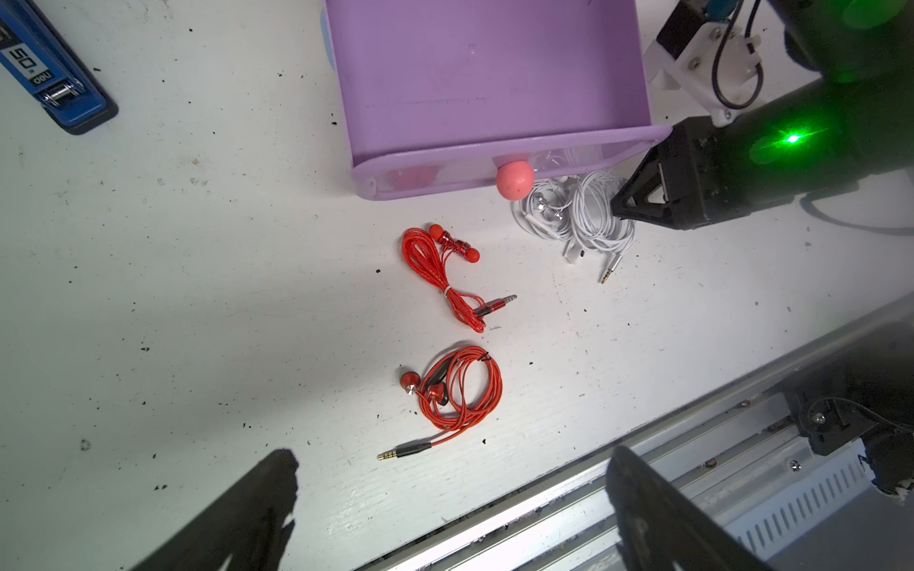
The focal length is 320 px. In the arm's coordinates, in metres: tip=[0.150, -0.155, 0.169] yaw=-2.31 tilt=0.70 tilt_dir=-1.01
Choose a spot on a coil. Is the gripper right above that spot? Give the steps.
Coil: pixel (465, 390)
Spot straight below the gripper: (407, 396)
Offset right in the picture ≈ 0.047 m
Offset up in the picture ≈ 0.001 m
Picture right, in the arm's axes = (cos(yaw), sin(yaw)) = (cos(-2.31), sin(-2.31)) = (-0.674, -0.739)
Picture up, in the arm's axes = (-sin(yaw), cos(yaw)) = (0.739, -0.674)
Move = offset right * picture right + offset up * picture up = 0.047 * (-0.674, -0.739) + 0.001 * (0.739, -0.674) = (-0.031, -0.035) m
New position = tip + move = (0.150, -0.155) + (-0.031, -0.035) = (0.119, -0.190) m
Length of the move = sqrt((-0.031)^2 + (-0.035)^2) = 0.047 m
Lined up (within 0.02 m)? 0.047 >= 0.02, so no
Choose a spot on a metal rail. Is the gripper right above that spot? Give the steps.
Metal rail: pixel (692, 460)
Spot straight below the gripper: (407, 396)
Offset right in the picture ≈ 0.260 m
Offset up in the picture ≈ -0.061 m
Picture right, in the arm's axes = (cos(yaw), sin(yaw)) = (cos(-2.31), sin(-2.31)) = (-0.674, -0.739)
Picture up, in the arm's axes = (-sin(yaw), cos(yaw)) = (0.739, -0.674)
Move = offset right * picture right + offset up * picture up = 0.260 * (-0.674, -0.739) + (-0.061) * (0.739, -0.674) = (-0.220, -0.151) m
New position = tip + move = (0.150, -0.155) + (-0.220, -0.151) = (-0.070, -0.306) m
Length of the move = sqrt((-0.220)^2 + (-0.151)^2) = 0.267 m
Lined up (within 0.02 m)? 0.267 >= 0.02, so no
